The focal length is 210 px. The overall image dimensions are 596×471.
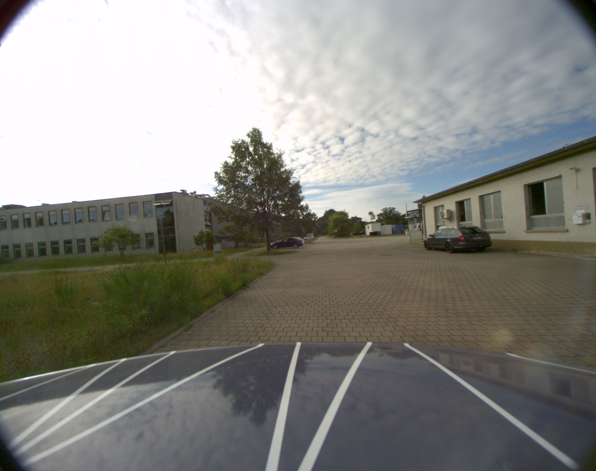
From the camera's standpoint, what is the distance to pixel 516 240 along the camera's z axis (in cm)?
1083

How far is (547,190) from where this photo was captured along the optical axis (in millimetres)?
9270

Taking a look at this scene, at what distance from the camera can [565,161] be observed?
8.44 m

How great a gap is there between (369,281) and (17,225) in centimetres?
4589

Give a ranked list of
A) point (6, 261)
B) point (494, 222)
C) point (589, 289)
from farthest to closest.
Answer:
1. point (6, 261)
2. point (494, 222)
3. point (589, 289)

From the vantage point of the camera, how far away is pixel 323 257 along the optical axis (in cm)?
1559

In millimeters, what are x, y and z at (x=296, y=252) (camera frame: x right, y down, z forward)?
(-245, 1457, 20760)

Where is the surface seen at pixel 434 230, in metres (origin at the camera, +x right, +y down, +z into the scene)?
(12.13, -0.65, 18.80)

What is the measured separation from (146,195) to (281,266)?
2362cm

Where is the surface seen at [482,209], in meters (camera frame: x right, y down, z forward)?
(11.46, -1.78, 13.10)

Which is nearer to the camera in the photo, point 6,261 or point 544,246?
point 544,246

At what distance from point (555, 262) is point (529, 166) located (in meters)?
4.54

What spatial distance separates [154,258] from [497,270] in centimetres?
2571

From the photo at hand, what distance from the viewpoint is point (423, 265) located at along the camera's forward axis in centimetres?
914

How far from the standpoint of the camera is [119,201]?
26247 millimetres

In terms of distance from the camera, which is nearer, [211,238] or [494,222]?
[494,222]

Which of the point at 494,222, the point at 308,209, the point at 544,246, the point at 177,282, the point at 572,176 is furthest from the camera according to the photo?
the point at 308,209

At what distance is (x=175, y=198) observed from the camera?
25472 mm

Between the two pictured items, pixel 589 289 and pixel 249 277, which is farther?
pixel 249 277

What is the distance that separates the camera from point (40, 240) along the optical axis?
90.9 ft

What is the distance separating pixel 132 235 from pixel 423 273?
93.1 ft

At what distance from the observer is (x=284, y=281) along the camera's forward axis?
25.7ft

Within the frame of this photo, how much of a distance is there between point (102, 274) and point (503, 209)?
74.8 ft
